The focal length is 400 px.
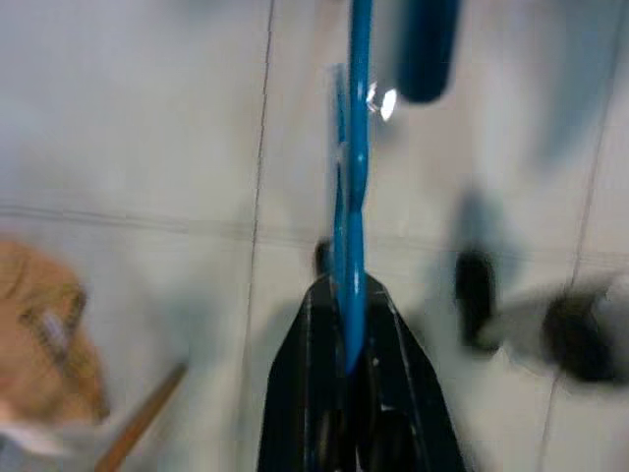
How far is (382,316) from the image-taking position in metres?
0.079

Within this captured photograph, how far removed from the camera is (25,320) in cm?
60.7

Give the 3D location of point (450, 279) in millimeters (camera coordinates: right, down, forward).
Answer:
(217, 70, 646)

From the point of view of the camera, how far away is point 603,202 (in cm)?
65.7

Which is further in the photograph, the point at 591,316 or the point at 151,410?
the point at 151,410

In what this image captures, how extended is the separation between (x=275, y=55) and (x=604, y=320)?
21.28 inches

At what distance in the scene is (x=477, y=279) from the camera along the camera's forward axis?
0.627 metres

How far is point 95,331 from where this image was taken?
2.059 ft

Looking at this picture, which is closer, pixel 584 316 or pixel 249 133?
pixel 584 316

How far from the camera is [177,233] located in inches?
25.16

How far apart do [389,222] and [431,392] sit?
574 mm

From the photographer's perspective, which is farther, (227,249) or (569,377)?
(227,249)

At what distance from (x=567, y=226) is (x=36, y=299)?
0.848 metres

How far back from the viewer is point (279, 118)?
61.7 cm

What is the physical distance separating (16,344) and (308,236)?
0.471m

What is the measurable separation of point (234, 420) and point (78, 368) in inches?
10.20

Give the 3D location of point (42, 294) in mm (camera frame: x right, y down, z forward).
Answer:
(-416, 89, 606)

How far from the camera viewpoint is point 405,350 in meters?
0.074

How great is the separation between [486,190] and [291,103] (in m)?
0.339

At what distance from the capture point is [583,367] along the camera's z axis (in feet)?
1.165

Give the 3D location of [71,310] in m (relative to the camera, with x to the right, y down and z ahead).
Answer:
(-0.378, 0.114, 0.615)
